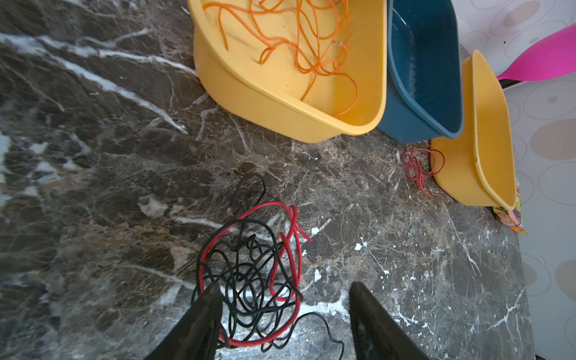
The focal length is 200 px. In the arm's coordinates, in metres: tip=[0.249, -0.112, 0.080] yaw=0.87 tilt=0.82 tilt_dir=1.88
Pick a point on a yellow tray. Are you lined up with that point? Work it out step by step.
Yellow tray: at (477, 176)
Where the gripper would land if it went straight down: (235, 267)
Offset right in the image: about 0.318 m
Offset up in the image: about 0.090 m
Image right, in the arm's axes = (cos(yaw), sin(yaw)) = (cos(0.87), sin(0.87)) = (0.645, 0.764)
Image up, in the arm's axes = (-sin(yaw), cos(yaw)) = (-0.764, 0.645)
Move = offset right * image right + offset up * image up = 0.318 * (0.645, 0.764) + 0.090 * (-0.764, 0.645) = (0.136, 0.301) m
New position = tip + move = (0.249, -0.112) + (0.136, 0.301) = (0.385, 0.189) m
Distance to move = sqrt(0.136^2 + 0.301^2) = 0.330 m
Lined up (within 0.02 m)? 0.330 >= 0.02, so no
